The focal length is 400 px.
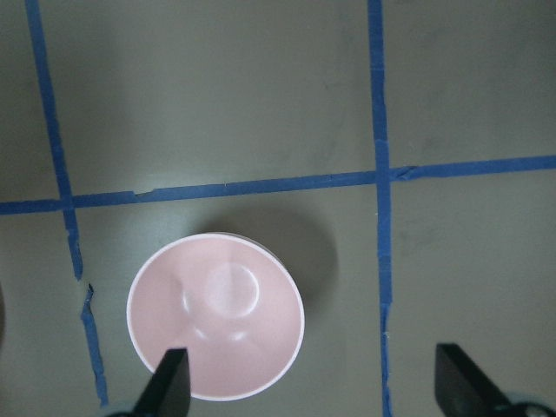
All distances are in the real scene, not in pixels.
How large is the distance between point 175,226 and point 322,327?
0.141 meters

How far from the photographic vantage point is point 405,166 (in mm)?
294

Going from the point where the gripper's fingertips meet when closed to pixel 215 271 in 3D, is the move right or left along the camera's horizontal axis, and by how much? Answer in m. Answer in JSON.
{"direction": "left", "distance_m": 0.061}

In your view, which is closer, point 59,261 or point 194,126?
point 194,126

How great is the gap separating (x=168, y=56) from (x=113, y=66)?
0.041m

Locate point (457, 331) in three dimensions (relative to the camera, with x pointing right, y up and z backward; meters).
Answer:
(0.141, -0.096, -0.318)

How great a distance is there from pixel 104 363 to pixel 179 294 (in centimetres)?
10.0

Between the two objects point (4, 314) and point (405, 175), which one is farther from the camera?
point (4, 314)

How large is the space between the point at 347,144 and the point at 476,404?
0.205m

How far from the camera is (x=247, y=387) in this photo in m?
0.281

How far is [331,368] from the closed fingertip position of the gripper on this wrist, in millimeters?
187

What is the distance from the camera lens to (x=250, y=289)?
1.027 ft

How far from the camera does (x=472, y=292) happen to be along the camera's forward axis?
0.311m

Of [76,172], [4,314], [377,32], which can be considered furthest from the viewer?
[4,314]

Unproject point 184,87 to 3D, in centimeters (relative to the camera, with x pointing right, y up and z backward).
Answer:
(-6.8, 8.8, -28.9)

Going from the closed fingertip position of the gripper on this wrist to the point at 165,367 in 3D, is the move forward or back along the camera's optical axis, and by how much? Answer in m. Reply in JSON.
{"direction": "back", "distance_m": 0.032}

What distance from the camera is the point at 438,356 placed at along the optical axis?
14.3 cm

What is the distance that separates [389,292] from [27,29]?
329 millimetres

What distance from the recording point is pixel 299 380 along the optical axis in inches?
13.15

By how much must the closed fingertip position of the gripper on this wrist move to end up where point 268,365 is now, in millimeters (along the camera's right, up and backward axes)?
(-20, -52, -125)

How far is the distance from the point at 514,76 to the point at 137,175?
27.9 cm

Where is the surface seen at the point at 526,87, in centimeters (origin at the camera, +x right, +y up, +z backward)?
(17.2, 8.5, -27.9)

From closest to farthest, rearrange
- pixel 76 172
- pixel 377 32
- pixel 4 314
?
1. pixel 377 32
2. pixel 76 172
3. pixel 4 314

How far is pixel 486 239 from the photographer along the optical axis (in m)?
0.302

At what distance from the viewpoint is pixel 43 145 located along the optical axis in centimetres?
30.2

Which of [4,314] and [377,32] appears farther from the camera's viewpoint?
[4,314]

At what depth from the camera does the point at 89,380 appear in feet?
1.120
